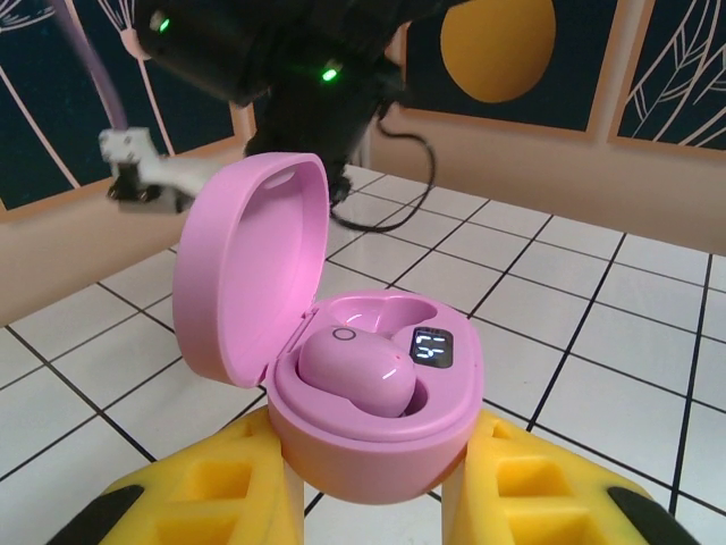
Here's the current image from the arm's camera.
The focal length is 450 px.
Check whether the camera can see a pink charging case. yes
Find the lit display and give the pixel. column 433, row 348
Which one is deeper in the image, point column 254, row 225 or point column 68, row 489? point column 68, row 489
